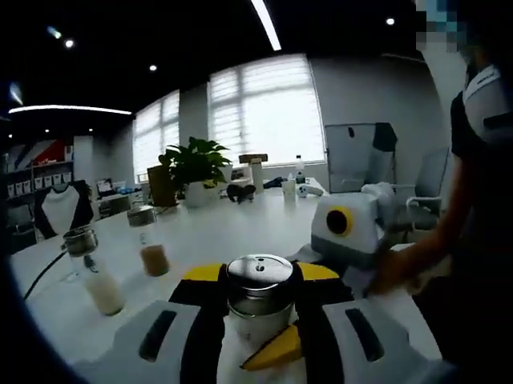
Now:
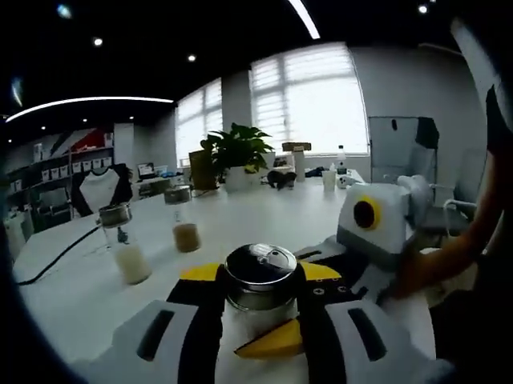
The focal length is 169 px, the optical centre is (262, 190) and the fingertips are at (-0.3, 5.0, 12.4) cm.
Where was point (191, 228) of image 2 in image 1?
[159, 250]
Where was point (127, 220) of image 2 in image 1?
[93, 248]
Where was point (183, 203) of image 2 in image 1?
[148, 225]
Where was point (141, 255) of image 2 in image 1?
[113, 283]
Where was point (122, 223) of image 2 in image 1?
[88, 251]
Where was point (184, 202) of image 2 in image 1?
[149, 224]
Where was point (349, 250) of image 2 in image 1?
[325, 256]
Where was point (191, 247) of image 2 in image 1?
[161, 270]
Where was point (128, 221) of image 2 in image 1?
[94, 248]
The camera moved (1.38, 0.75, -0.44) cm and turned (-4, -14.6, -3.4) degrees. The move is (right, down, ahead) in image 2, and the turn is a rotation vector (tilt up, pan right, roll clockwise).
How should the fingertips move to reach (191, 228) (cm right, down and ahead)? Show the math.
Match in image 1: (159, 250)
Lens distortion: too large to triangulate
Depth by eye ≈ 29.8 cm
Right of the camera ≈ -13.4 cm
Down from the camera ≈ 7.3 cm
Offset = (right, down, depth) − fingertips = (-13.4, 7.3, 29.8) − (-0.3, 5.0, 12.4) = (-13.1, 2.3, 17.4) cm
Between the fingers? no
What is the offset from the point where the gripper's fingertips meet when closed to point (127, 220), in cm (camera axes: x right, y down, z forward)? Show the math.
Match in image 1: (93, 248)
Lens distortion: too large to triangulate
Depth by eye ≈ 17.9 cm
Right of the camera ≈ -19.1 cm
Down from the camera ≈ 4.2 cm
Offset = (right, down, depth) − fingertips = (-19.1, 4.2, 17.9) − (-0.3, 5.0, 12.4) = (-18.8, -0.8, 5.5) cm
Between the fingers? no
